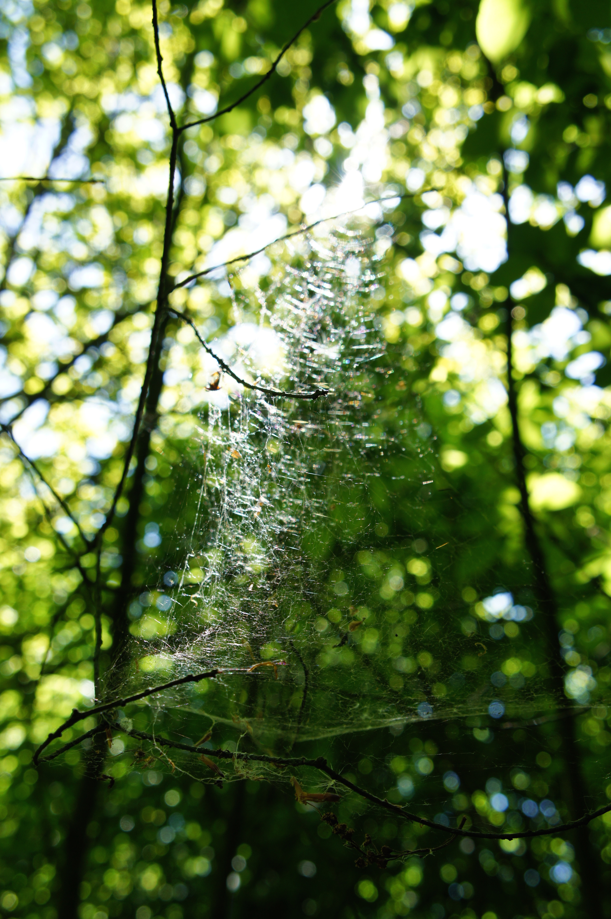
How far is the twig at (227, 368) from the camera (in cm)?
63.0
